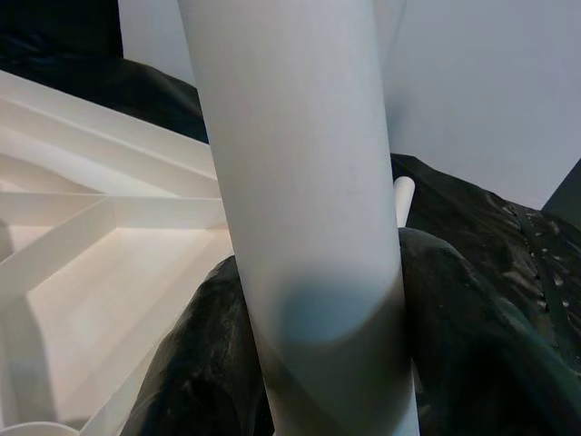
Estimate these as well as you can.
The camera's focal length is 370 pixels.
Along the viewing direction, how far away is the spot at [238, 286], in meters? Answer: 0.072 meters
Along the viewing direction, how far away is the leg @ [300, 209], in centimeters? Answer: 6.2 centimeters
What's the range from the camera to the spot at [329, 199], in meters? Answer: 0.062 meters
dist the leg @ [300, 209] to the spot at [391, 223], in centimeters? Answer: 1.9 centimeters
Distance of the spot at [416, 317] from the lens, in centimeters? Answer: 6.8 centimeters
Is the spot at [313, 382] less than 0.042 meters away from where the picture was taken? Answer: no
